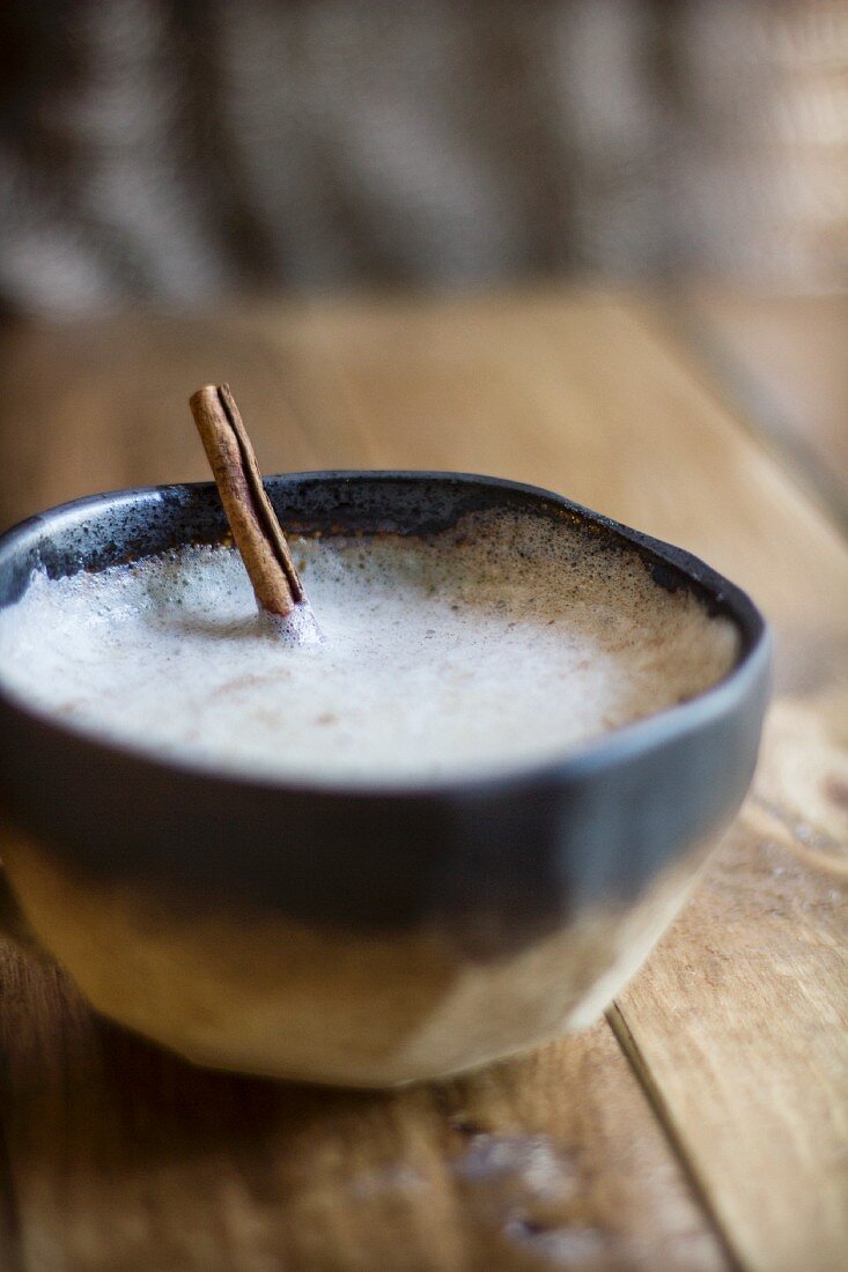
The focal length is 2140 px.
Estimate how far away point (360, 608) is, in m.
0.39
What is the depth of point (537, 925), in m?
0.30
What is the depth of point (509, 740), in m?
0.33
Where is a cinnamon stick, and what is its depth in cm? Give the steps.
Location: (248, 501)
Endpoints: (206, 386), (286, 615)
Span in pixels = sqrt((286 - 206)**2 + (615 - 386)**2) = 243 px
Physical span ~ 4.2 cm
Depth = focal length * physical span / span in pixels = 2140 * 4.2 / 243 = 37.0 cm
